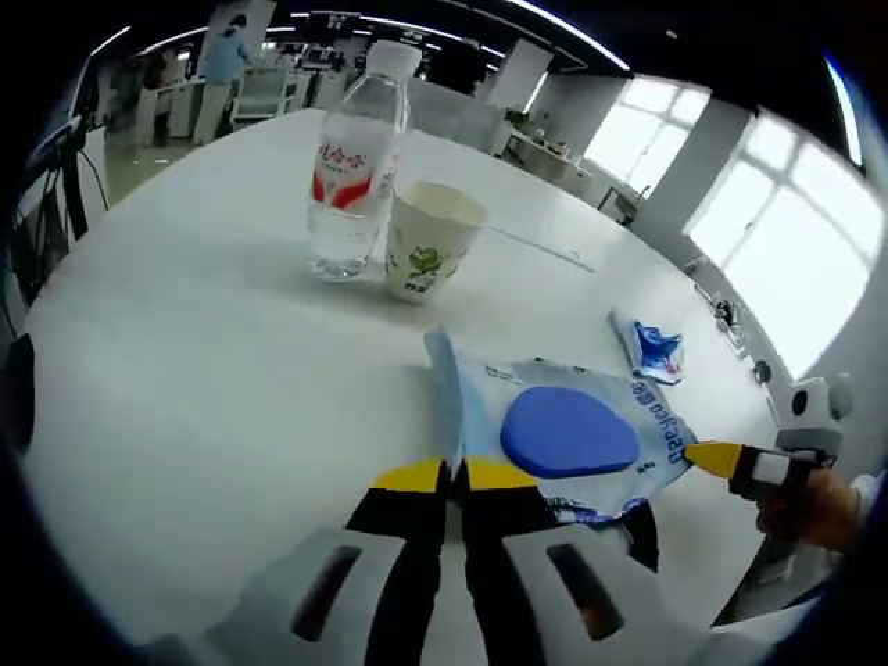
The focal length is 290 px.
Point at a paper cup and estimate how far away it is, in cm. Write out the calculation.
Pixel: (430, 240)
Endpoints: (391, 220), (458, 263)
Apparent span = √((458 - 391)² + (263 - 220)²) = 80 px
True span ≈ 5.6 cm
Distance = focal length × true span / apparent span = 290 × 5.6 / 80 = 20.3 cm
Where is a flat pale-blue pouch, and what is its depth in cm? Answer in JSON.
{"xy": [480, 401], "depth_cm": 17.0}
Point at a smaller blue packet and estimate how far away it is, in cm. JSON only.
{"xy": [652, 348], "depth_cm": 32.5}
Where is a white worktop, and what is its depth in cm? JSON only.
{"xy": [208, 361], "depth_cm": 13.2}
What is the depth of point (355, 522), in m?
0.068
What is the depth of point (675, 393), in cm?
31.4
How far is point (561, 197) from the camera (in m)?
0.794
